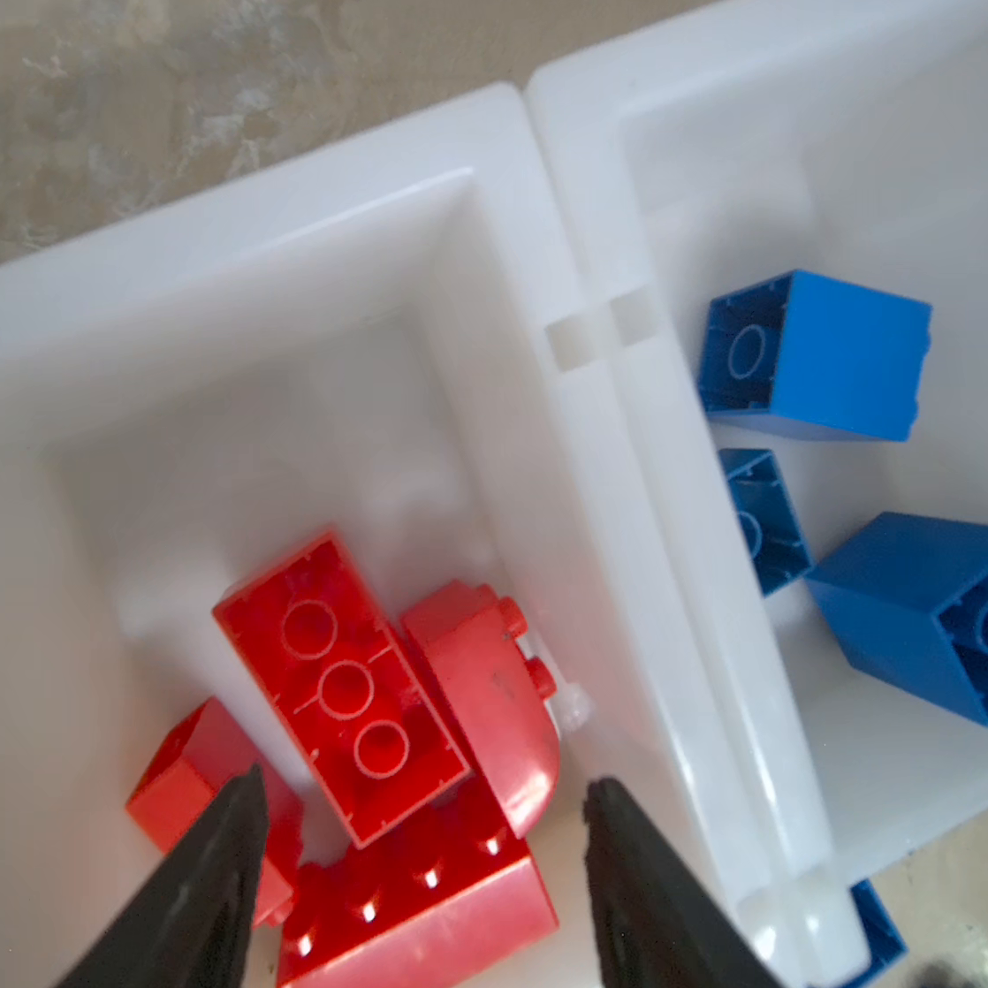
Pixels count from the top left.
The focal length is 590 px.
In the gripper's forward direction, the gap from the tips to the upturned oblong red brick near (343, 687) measures 40 mm.
Taken left-right from the claw, the upturned oblong red brick near (343, 687) is located 21 mm left.
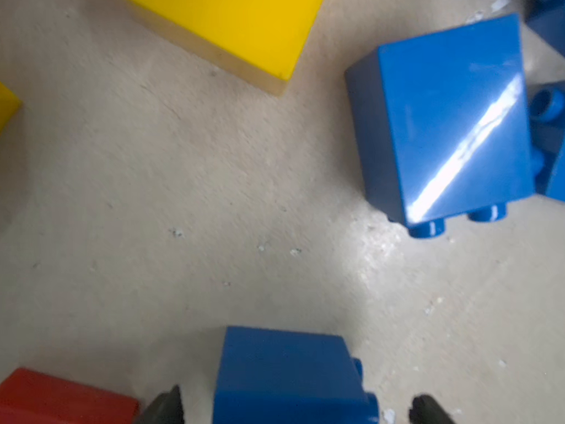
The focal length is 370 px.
Taken left-right from the claw, the blue brick near (284, 419) is located 4 mm left.
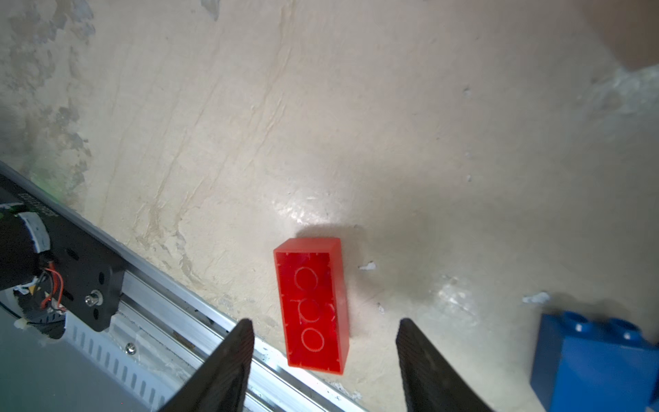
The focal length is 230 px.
Taken left-right from the claw, the upturned red brick near (312, 286) is located 8 mm left.
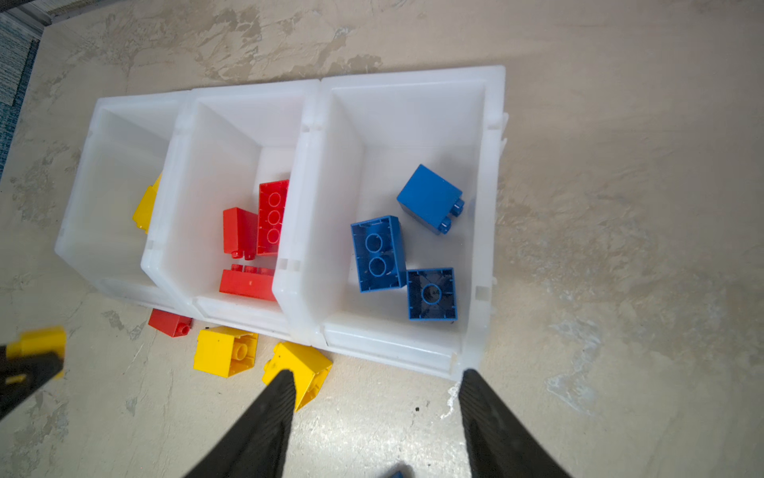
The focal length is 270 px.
Taken left-right from the claw, the blue bin near (392, 343) is located 9 mm right.
